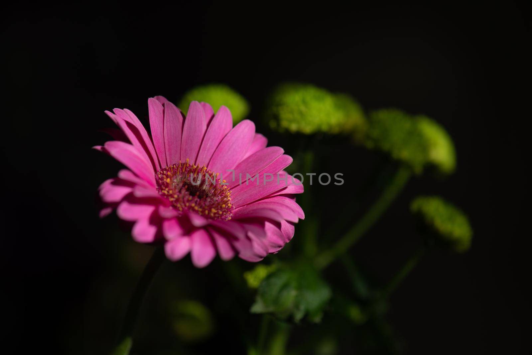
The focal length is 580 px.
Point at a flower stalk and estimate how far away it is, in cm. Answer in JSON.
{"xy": [366, 218], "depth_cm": 30.5}
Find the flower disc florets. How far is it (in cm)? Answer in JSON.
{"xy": [195, 190], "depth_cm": 22.8}
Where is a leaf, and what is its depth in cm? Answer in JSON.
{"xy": [293, 293], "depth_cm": 23.7}
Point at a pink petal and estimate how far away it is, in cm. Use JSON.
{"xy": [157, 128], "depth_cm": 21.2}
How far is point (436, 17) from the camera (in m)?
0.413
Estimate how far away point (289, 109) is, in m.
0.263
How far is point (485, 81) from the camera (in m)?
0.417
